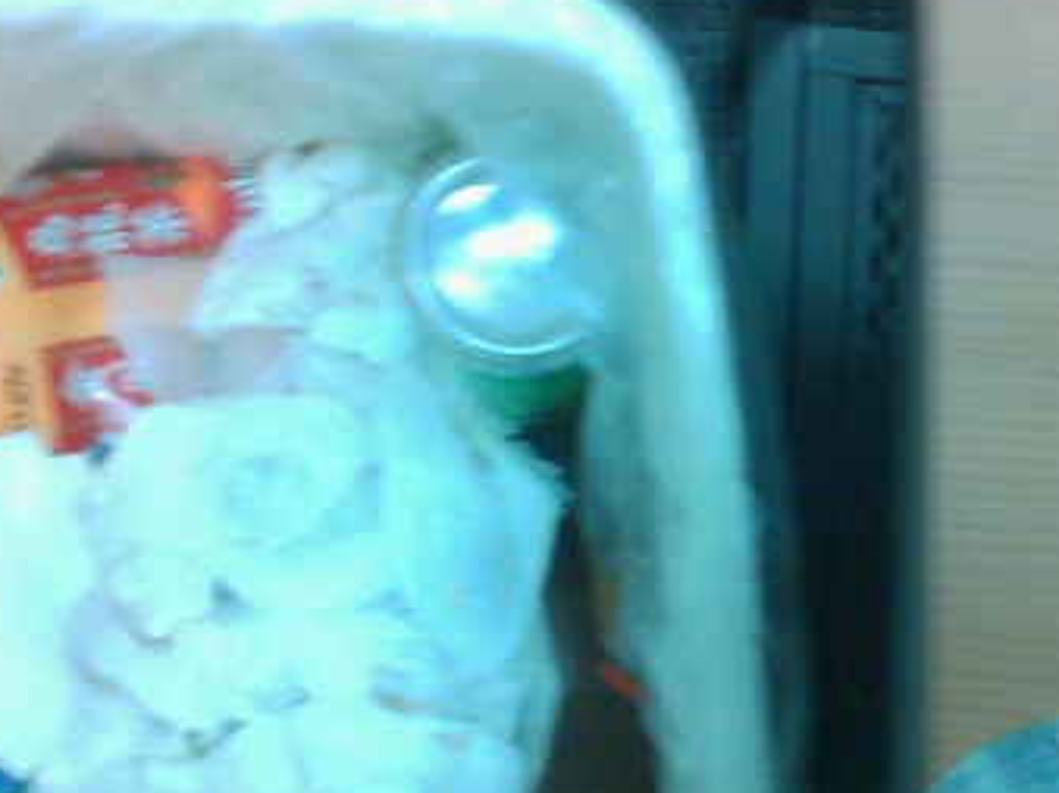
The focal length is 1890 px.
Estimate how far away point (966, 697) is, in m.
0.334
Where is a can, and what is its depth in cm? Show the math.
Pixel: (20, 352)
Edge pixels: (69, 169), (102, 434)
Apparent size = √((102 − 69)² + (434 − 169)²) = 267 px
True size ≈ 6.5 cm
Depth = focal length × true size / apparent size = 1890 × 6.5 / 267 = 46.0 cm
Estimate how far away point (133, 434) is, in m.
0.471
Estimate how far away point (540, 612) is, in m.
0.498
